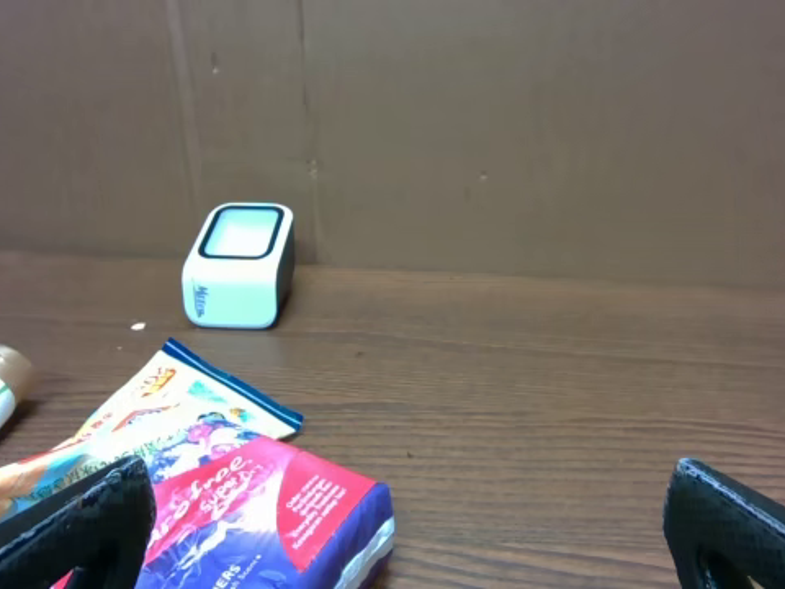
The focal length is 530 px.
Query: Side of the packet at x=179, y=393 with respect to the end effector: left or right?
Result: Going by the photo, left.
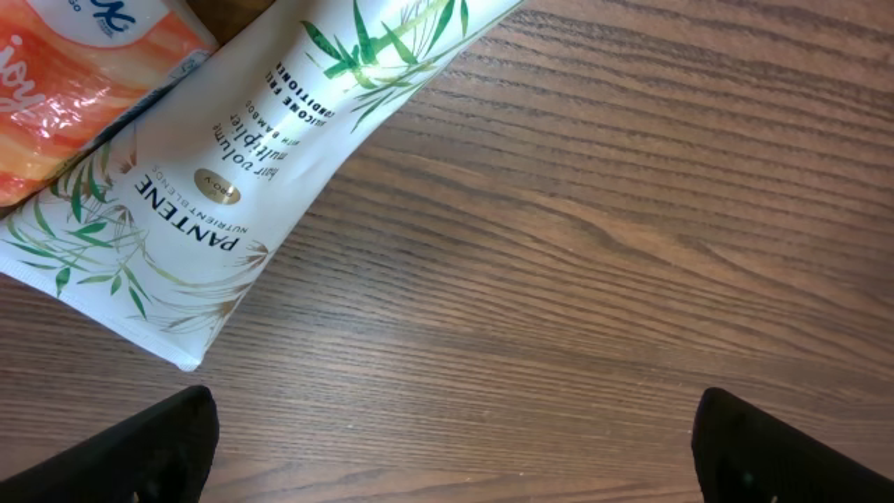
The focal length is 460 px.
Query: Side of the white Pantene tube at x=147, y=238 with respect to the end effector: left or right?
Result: Going by the photo, left.
